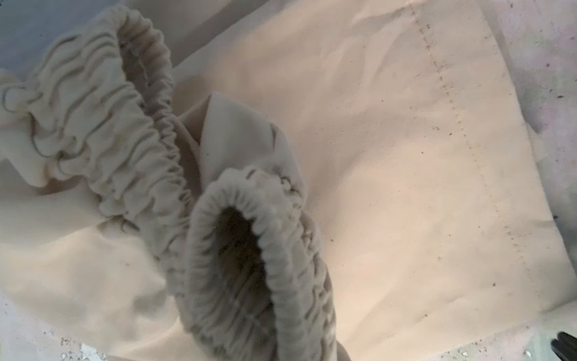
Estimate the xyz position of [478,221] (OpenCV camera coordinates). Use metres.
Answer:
(0.115, 0.024, 0.213)

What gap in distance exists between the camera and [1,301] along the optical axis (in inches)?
10.66

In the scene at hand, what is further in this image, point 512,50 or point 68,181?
point 512,50

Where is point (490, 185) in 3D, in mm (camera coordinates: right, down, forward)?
(120, 3, 210)

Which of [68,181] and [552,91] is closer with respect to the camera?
[68,181]

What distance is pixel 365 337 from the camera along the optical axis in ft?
0.793

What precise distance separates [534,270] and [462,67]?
128 millimetres

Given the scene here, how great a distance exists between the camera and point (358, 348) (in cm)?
24.5

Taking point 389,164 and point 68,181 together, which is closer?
point 68,181

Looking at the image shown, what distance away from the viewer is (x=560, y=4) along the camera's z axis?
0.188 m

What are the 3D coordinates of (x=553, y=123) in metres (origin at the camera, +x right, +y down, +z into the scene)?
(0.155, -0.031, 0.207)

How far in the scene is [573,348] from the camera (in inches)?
7.79

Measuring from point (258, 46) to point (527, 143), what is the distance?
163 millimetres

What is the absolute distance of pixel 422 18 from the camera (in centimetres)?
19.0

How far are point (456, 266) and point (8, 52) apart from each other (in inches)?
11.70

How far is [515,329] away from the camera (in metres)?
0.253

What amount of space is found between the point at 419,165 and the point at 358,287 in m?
0.081

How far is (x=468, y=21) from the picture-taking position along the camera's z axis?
19.1cm

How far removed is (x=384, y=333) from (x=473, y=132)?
0.442 feet

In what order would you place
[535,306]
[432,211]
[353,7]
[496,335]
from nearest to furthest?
1. [353,7]
2. [432,211]
3. [535,306]
4. [496,335]

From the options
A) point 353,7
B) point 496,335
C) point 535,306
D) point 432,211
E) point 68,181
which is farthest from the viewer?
point 496,335

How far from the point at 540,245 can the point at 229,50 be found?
217mm

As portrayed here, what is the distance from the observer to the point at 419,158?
206mm
